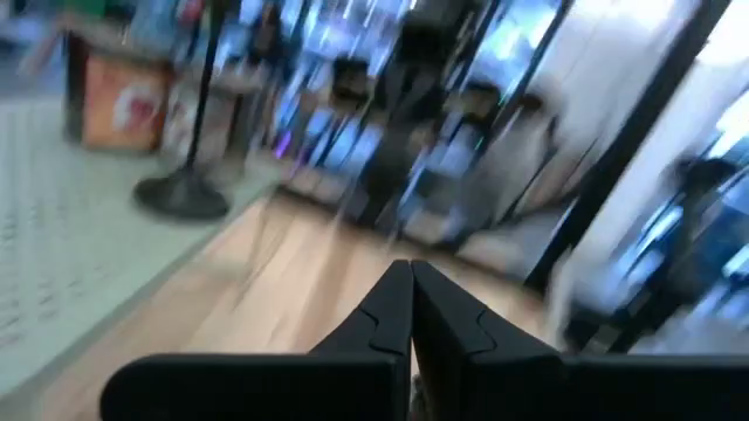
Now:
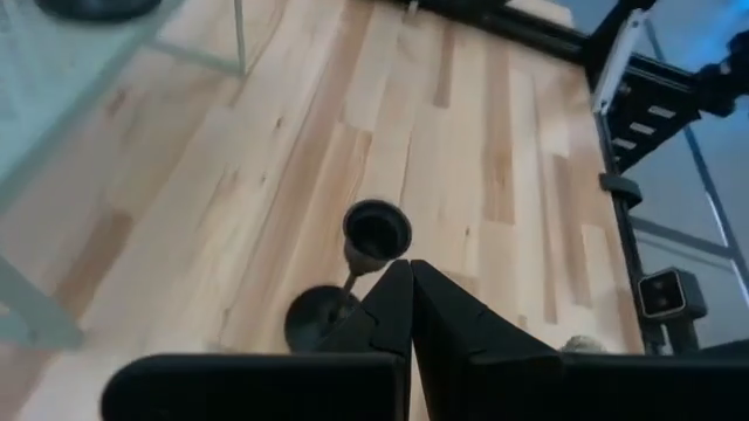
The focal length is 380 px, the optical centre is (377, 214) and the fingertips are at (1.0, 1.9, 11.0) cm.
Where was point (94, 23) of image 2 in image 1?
[180, 220]
